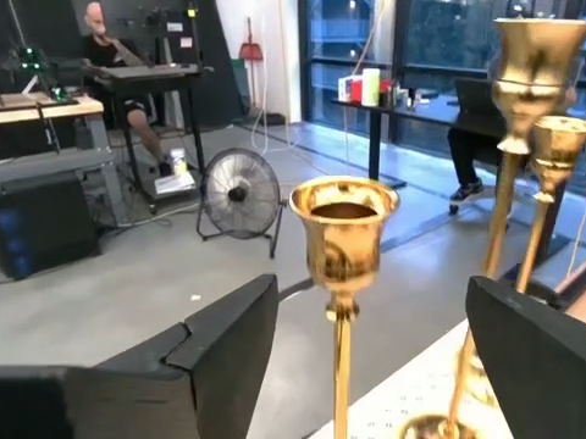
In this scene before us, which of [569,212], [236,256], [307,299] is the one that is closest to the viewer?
[307,299]

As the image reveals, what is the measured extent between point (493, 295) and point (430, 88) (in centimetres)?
457.3

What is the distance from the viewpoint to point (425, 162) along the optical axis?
4.077 metres

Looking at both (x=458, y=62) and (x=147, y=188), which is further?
(x=458, y=62)

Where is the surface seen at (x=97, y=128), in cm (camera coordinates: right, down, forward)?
(-126.7, -59.2, 271.5)

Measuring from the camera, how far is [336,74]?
516.6 centimetres

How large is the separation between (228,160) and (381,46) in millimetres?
2893

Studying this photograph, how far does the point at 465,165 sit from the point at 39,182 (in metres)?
2.645

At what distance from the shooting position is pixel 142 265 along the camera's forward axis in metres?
2.462

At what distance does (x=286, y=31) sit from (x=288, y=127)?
1.242m

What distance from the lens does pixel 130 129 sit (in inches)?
120.78

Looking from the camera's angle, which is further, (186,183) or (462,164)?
(186,183)

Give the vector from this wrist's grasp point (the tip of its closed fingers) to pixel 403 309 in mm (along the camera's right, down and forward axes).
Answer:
(539, 434, 1841)

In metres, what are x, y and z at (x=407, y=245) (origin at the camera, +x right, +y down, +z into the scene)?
(0.751, 0.173, 2.532)

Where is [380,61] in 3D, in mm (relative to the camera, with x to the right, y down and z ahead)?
(1030, -1856, 4568)

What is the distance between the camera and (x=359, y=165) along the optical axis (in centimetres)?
399.2

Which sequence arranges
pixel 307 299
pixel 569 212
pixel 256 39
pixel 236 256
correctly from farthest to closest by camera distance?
1. pixel 256 39
2. pixel 569 212
3. pixel 236 256
4. pixel 307 299

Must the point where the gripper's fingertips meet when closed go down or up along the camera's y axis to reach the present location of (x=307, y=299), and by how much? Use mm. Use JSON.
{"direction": "down", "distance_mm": 405}

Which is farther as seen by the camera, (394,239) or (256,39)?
(256,39)

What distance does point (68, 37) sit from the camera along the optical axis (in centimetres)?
362.7

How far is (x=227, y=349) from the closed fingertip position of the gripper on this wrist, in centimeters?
4.9

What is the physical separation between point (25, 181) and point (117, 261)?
25.91 inches

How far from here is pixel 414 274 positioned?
221.6cm

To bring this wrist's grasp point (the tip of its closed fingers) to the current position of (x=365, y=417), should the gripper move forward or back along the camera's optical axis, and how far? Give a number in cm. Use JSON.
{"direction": "forward", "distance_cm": 33.9}

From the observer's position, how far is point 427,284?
2133 millimetres

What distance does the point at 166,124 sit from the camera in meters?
3.744

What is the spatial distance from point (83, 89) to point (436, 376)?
2999 millimetres
